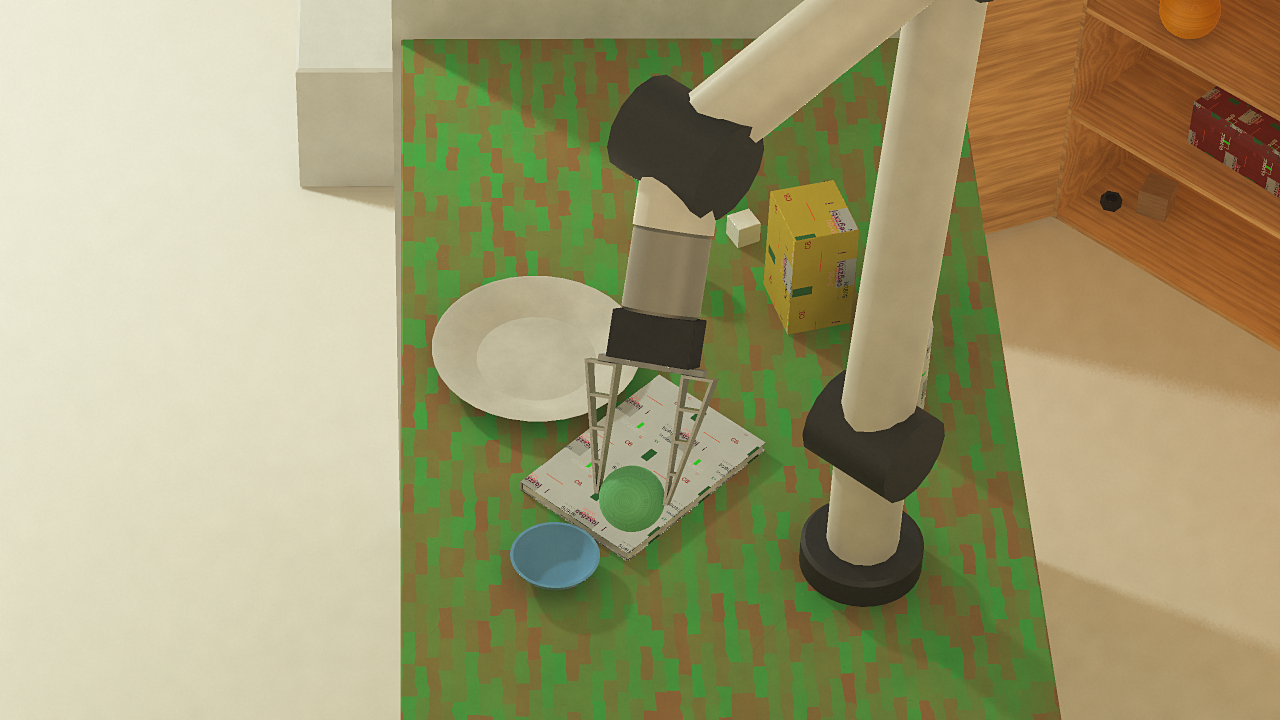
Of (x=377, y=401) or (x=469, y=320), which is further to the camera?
(x=377, y=401)

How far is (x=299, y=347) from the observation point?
5066 mm

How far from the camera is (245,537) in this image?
189.81 inches

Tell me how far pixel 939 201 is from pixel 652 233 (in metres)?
0.291

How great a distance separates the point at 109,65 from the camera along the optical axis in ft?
17.913

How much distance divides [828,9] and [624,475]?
42.9cm

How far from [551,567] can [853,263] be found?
0.468 metres

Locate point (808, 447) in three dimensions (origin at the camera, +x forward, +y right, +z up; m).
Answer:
(3.634, 0.157, -0.082)

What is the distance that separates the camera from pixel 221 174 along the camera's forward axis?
5303 millimetres

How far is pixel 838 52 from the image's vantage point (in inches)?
127.71

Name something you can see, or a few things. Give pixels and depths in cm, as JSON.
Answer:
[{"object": "plate", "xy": [527, 347], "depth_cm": 394.4}, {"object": "block", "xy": [743, 228], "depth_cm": 405.0}]

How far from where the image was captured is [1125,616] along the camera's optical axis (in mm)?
4773

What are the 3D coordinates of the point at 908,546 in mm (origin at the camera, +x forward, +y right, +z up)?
(3720, 257, -178)

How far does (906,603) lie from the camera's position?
3714mm

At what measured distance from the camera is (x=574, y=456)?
382.5 centimetres

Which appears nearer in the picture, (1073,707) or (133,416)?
(1073,707)

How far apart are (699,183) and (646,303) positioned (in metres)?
0.114

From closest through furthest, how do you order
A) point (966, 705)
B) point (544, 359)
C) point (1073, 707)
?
1. point (966, 705)
2. point (544, 359)
3. point (1073, 707)
